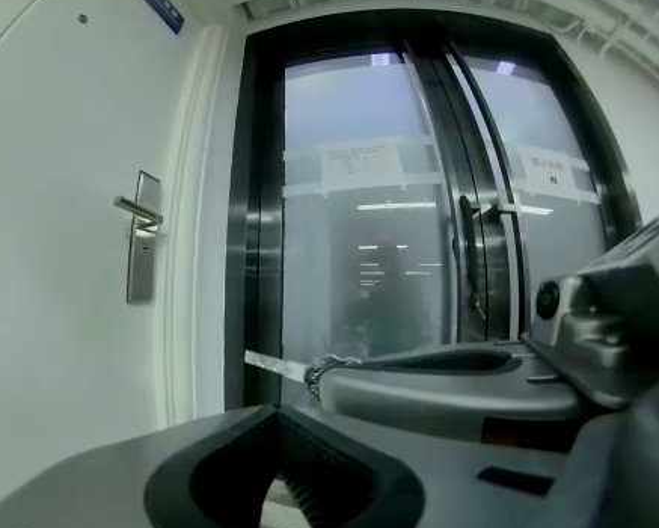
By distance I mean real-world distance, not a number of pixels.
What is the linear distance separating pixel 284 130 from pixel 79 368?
114.1 centimetres

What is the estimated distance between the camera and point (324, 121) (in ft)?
3.179

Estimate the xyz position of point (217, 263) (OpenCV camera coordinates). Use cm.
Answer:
(-37.6, -0.9, 71.2)

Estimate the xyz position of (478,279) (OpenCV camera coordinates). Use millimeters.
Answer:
(477, 40, 693)

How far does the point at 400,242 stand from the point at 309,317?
43.3 cm

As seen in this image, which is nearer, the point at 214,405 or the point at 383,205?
the point at 214,405

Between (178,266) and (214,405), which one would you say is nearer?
(178,266)

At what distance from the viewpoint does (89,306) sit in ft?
0.925

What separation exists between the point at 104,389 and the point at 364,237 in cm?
89.5

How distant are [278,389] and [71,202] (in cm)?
89.1

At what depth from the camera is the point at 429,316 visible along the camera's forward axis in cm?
79.3

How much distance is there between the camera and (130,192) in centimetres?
39.9

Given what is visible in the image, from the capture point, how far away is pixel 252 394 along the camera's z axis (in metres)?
0.752

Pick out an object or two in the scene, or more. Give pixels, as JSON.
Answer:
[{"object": "key", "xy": [276, 364]}]

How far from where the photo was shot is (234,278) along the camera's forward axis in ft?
2.494

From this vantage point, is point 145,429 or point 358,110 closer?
point 145,429

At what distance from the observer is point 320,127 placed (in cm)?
96.6

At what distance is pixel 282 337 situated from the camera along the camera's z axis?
2.741 ft
